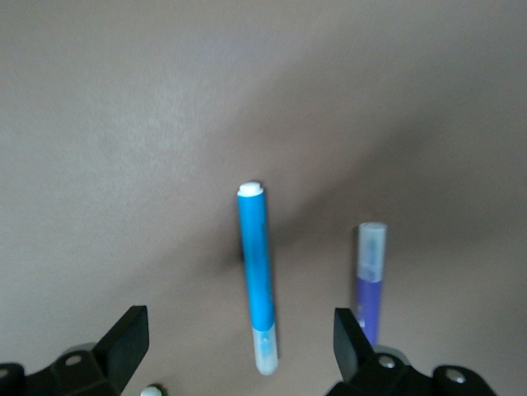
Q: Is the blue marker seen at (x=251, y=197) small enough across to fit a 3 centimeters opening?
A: yes
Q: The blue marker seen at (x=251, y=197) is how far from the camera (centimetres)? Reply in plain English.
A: The camera sees the blue marker seen at (x=251, y=197) at a depth of 18.7 centimeters.
